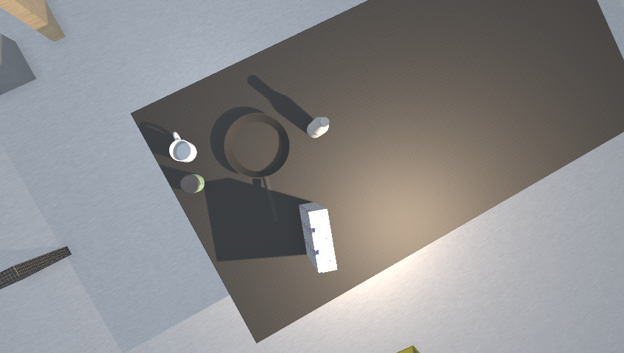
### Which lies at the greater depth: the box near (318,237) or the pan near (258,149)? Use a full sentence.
Of the box near (318,237) and the pan near (258,149), the more remote from the camera is the pan.

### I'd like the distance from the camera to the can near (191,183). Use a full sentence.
The can near (191,183) lies at roughly 4.3 feet from the camera.

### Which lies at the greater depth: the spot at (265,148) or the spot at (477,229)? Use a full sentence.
In this photo, of the spot at (265,148) and the spot at (477,229), the more distant one is the spot at (477,229).

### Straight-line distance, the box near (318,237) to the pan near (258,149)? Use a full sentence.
Going straight from the box near (318,237) to the pan near (258,149) covers 1.5 feet.

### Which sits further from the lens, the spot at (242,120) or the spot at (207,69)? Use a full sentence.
In terms of distance to the camera, between the spot at (207,69) and the spot at (242,120) the larger belongs to the spot at (207,69).

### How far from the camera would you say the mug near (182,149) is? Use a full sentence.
From the lens, the mug near (182,149) is about 4.6 feet away.

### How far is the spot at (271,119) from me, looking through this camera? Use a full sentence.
The range from the camera to the spot at (271,119) is 4.7 feet.

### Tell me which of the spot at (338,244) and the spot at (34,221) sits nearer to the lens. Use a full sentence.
Of the spot at (338,244) and the spot at (34,221), the one in front from the camera's view is the spot at (338,244).

